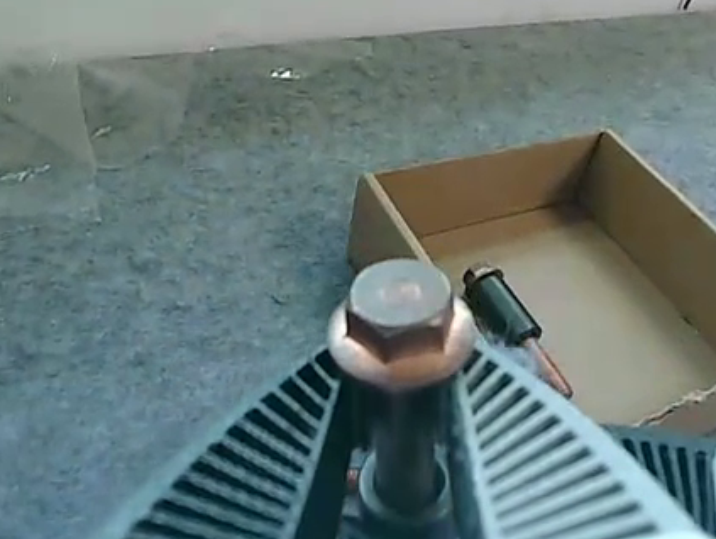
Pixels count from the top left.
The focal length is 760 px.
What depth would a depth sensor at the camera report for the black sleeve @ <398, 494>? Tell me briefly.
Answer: Around 132 mm.
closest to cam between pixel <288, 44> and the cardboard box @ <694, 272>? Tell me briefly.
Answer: The cardboard box @ <694, 272> is closer.
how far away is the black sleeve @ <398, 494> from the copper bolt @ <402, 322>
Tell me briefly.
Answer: Around 36 mm.
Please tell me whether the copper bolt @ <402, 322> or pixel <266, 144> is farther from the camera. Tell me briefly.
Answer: Pixel <266, 144> lies farther out.
